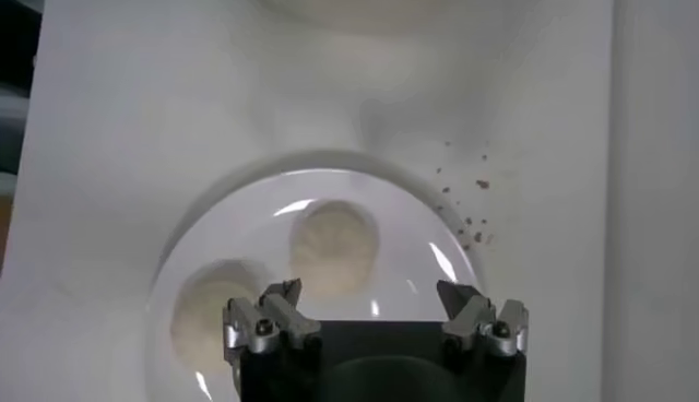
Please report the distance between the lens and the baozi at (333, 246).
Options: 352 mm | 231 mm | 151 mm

352 mm

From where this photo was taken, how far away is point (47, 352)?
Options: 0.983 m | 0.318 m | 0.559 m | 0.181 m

0.318 m

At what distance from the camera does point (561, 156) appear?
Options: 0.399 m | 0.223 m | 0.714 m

0.399 m

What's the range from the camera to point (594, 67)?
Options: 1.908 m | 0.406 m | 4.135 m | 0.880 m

0.406 m

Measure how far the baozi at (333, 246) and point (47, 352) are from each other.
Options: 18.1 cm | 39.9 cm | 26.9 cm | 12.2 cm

26.9 cm

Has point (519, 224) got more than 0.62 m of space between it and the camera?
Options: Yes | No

No

